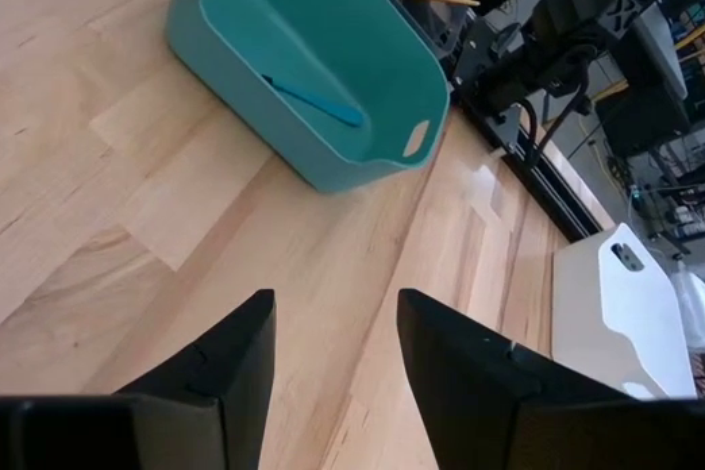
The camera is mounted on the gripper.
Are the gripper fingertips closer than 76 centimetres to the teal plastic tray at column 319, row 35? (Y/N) Y.
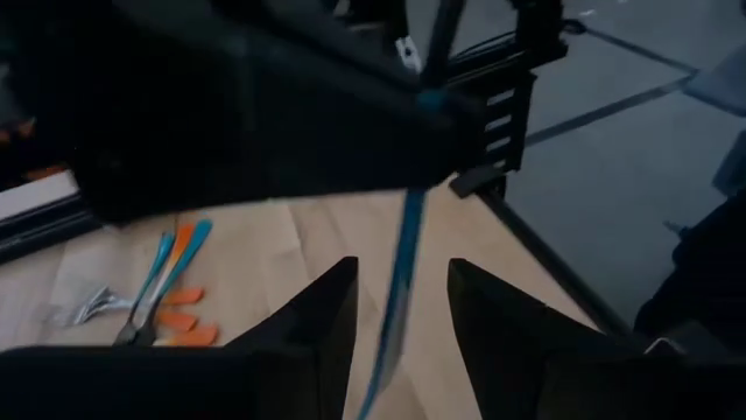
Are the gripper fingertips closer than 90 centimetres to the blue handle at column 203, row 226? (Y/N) Y.
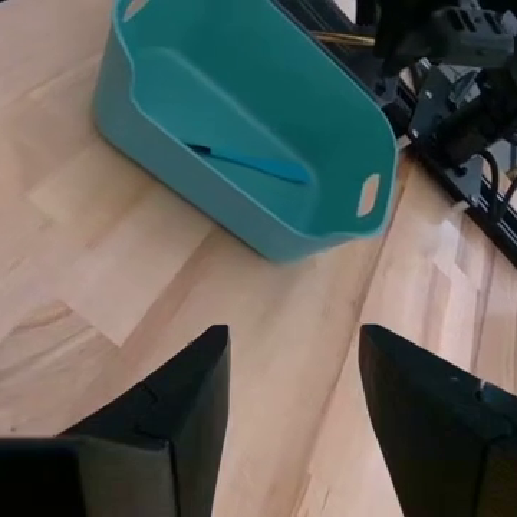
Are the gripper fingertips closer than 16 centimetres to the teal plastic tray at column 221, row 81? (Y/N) N.
